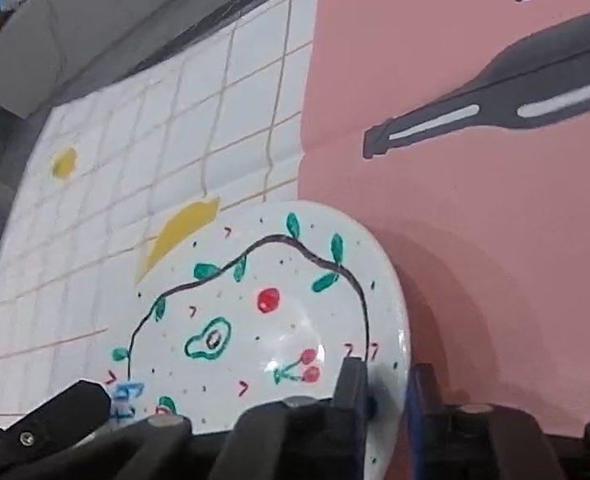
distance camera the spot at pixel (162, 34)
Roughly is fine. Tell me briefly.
About 151 centimeters.
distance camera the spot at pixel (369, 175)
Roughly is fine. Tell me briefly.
About 24 centimeters.
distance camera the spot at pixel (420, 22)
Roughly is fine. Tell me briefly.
About 26 centimeters.
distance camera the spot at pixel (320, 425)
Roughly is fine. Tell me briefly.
About 10 centimeters.
